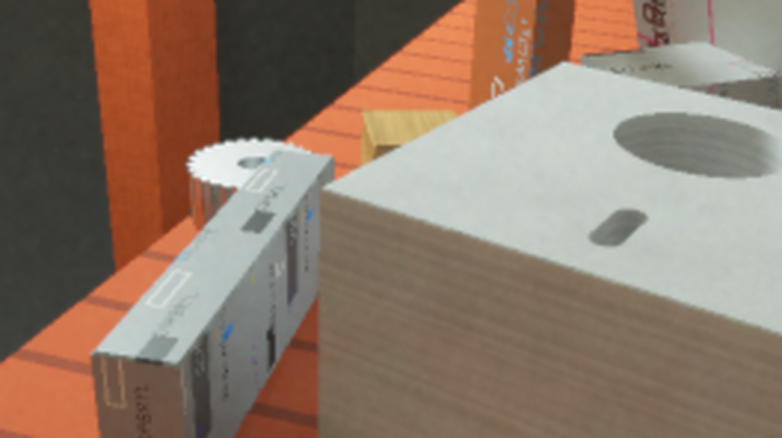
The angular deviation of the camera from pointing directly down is 64°.
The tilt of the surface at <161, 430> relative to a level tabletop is 90°.
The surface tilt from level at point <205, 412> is 90°.
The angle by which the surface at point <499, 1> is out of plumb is 0°.
